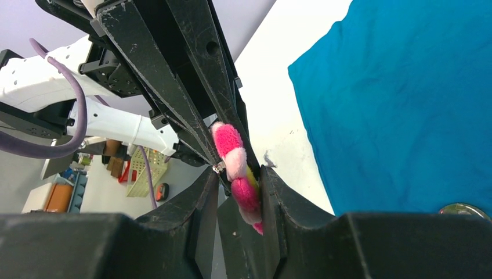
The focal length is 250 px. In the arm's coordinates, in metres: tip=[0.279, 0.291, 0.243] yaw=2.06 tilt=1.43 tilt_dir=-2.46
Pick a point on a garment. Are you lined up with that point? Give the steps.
Garment: at (391, 78)
Where the gripper would land, going straight down: (411, 213)
Gap right in the picture ~ 0.024 m, ignoring height (the point only appears left of the landing spot because of the viewpoint)
Gap up in the picture ~ 0.173 m
Picture right, in the arm's axes = (cos(yaw), sin(yaw)) = (cos(2.06), sin(2.06)) = (-0.470, 0.883)
Picture up, in the arm's axes = (-sin(yaw), cos(yaw)) = (-0.883, -0.470)
Move = gap right * picture right + gap up * picture up = 0.024 * (-0.470, 0.883) + 0.173 * (-0.883, -0.470) = (-0.164, -0.060) m
Target = tip + move = (0.279, 0.291) + (-0.164, -0.060) = (0.115, 0.231) m
Length of the move = sqrt((-0.164)**2 + (-0.060)**2) = 0.175 m
Lined up (within 0.02 m)? 0.175 >= 0.02, so no
